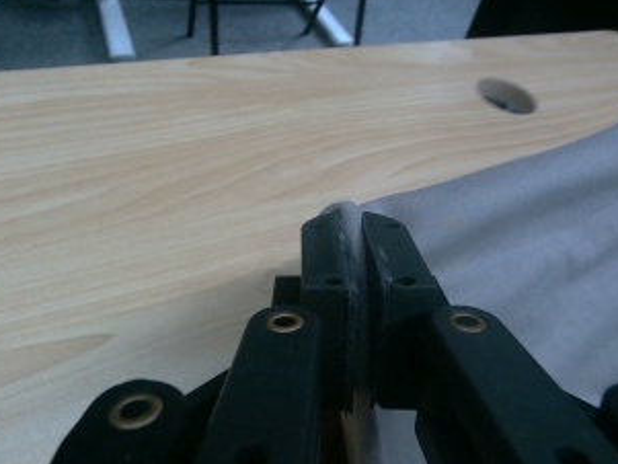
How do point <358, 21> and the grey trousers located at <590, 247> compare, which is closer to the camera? the grey trousers located at <590, 247>
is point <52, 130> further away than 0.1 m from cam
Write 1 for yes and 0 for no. 1
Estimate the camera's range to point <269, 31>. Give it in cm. 161 cm
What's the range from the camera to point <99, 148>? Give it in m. 0.24 m
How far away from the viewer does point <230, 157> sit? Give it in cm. 26 cm
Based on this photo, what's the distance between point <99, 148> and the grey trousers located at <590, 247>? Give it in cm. 26 cm
